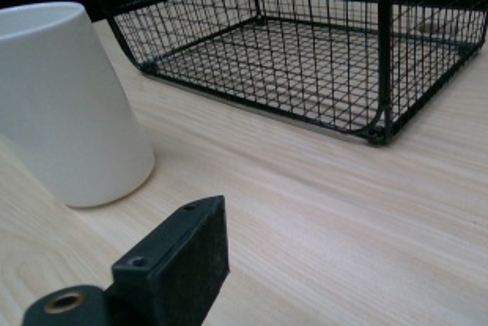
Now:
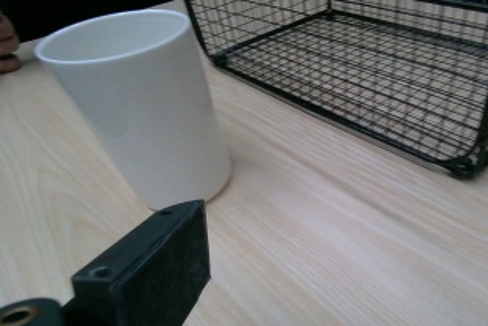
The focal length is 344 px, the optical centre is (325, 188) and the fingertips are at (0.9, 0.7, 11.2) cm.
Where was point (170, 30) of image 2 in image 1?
[59, 16]
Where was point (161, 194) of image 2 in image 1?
[82, 192]
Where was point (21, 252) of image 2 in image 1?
out of view
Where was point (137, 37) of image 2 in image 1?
[24, 25]
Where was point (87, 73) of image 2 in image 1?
out of view
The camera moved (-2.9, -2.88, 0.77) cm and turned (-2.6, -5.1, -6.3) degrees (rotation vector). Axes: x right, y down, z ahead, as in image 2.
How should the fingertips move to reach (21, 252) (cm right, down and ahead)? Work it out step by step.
Match in image 1: out of view, so can't triangulate
Estimated depth ~ 20.7 cm
Right of the camera ~ -18.5 cm
Down from the camera ~ 3.9 cm
Offset = (right, down, depth) - fingertips = (-18.5, 3.9, 20.7) - (0.9, 0.7, 11.2) = (-19.4, 3.2, 9.5) cm
Between the fingers? no
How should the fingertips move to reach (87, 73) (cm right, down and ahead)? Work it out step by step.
Match in image 1: out of view, so can't triangulate
Estimated depth ~ 15.0 cm
Right of the camera = (x - centre x) * depth / focal length = (87 - 325) * 15.0 / 344 = -10.4 cm
Down from the camera = (y - centre y) * depth / focal length = (73 - 188) * 15.0 / 344 = -5.0 cm
Offset = (right, down, depth) - fingertips = (-10.4, -5.0, 15.0) - (0.9, 0.7, 11.2) = (-11.3, -5.7, 3.8) cm
Between the fingers? no
